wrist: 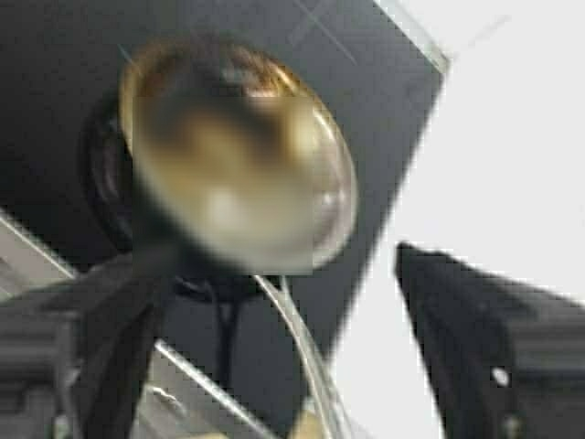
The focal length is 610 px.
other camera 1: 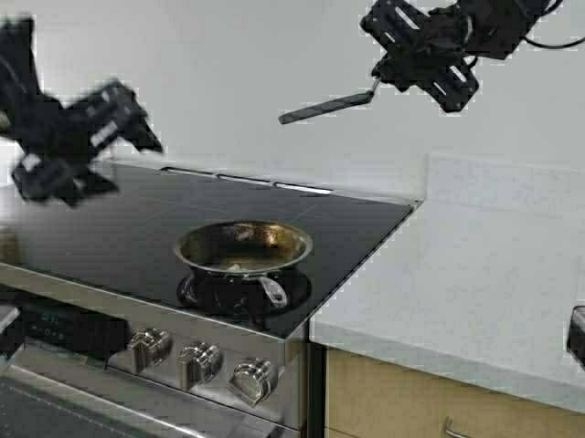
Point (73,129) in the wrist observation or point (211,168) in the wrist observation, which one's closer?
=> point (73,129) in the wrist observation
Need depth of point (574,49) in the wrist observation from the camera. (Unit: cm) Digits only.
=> 75.6
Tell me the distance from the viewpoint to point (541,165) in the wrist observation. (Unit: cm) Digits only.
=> 79.7
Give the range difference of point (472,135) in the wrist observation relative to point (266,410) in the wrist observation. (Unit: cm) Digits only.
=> 26.3
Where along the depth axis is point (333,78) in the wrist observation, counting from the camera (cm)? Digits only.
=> 57.9
